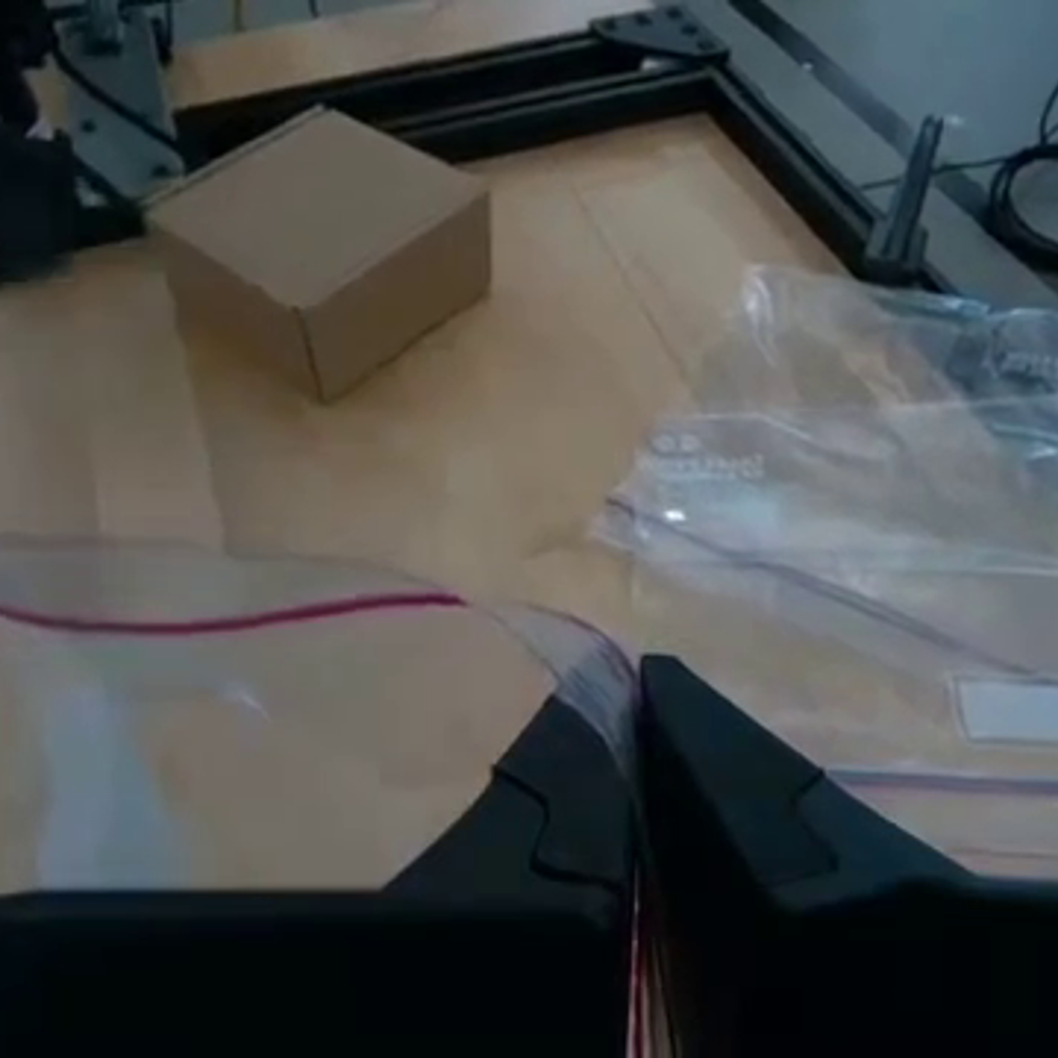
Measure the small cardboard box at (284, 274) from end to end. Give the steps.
Real size ≈ 14.0 cm
Edge pixels: (189, 331), (459, 171)
Apparent size = √((459 − 189)² + (331 − 171)²) = 314 px
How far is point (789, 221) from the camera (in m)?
0.467
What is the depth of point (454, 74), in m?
0.522
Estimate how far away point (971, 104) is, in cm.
188.4
